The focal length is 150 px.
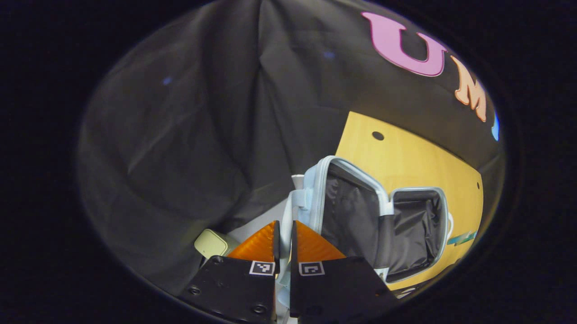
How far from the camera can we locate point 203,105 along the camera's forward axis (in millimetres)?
354

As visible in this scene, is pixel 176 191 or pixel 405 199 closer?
pixel 405 199

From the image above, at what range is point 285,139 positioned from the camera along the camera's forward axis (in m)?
0.83

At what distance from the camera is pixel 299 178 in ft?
3.56

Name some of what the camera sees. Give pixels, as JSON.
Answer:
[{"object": "suitcase lid", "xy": [347, 211]}]

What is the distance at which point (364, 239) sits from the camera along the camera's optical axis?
21.5cm

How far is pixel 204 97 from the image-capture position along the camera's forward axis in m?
0.34

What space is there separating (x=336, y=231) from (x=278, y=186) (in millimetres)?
708

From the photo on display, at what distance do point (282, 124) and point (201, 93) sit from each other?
0.48 m

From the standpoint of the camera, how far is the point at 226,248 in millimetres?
565

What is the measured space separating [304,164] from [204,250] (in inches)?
35.50

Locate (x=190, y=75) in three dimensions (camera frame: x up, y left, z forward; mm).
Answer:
(276, 269, 249)

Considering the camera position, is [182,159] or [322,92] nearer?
[182,159]

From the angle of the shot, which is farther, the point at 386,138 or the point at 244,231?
the point at 244,231

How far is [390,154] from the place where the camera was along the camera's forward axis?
1.272 ft

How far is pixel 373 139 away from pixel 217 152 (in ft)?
1.87

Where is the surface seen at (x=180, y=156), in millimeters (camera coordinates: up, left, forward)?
(27, 335, 356)

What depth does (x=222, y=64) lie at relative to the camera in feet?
1.05
